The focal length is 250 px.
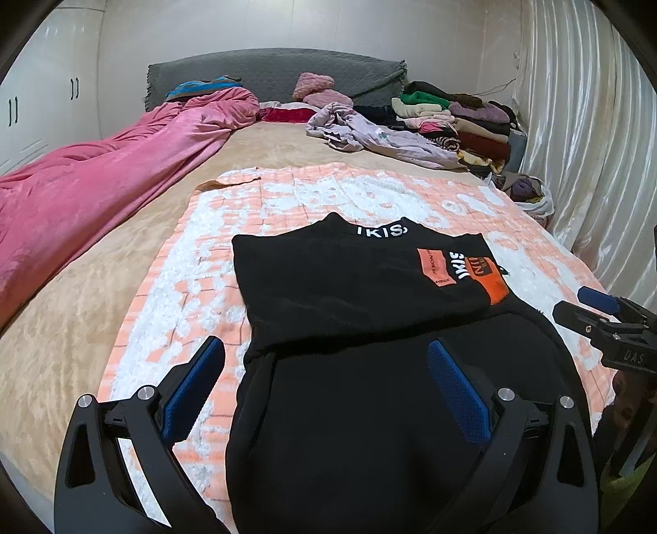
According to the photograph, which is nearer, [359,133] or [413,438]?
[413,438]

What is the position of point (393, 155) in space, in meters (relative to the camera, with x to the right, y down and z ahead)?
(0.254, -0.432, 0.857)

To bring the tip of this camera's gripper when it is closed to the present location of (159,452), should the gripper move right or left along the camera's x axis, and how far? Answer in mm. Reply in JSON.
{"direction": "left", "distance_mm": 41}

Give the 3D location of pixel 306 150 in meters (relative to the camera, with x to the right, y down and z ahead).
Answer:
(-0.070, -0.420, 0.818)

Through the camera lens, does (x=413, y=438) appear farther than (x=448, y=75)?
No

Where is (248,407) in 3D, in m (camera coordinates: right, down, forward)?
(-0.058, 0.102, 0.162)

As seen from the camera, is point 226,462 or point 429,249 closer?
point 226,462

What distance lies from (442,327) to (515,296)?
15.6 centimetres

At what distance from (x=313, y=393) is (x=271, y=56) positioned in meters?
2.190

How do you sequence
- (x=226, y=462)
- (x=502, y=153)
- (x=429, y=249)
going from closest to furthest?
1. (x=226, y=462)
2. (x=429, y=249)
3. (x=502, y=153)

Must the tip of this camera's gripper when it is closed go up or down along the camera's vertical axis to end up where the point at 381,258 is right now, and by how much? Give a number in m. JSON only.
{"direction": "up", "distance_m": 0.051}

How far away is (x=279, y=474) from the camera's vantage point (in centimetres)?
13.0

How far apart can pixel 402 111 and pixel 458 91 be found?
0.886m

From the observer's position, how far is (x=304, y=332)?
0.212m

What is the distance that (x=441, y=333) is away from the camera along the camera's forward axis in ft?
0.824

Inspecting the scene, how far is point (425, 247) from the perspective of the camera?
1.181 feet

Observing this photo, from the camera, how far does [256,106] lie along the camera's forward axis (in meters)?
1.320

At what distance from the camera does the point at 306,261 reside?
28.4 cm

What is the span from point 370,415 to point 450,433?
0.242ft

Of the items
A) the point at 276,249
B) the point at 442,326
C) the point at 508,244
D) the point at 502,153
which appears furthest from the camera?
the point at 502,153

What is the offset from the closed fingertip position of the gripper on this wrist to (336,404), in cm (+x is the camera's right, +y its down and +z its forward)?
(0.9, 7.3, 5.1)

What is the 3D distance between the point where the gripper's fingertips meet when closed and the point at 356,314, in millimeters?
112

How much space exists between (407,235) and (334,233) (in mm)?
120

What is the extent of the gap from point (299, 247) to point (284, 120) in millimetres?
1509

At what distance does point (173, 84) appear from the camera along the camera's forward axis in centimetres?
131.5

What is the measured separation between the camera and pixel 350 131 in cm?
90.6

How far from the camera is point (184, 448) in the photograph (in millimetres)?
137
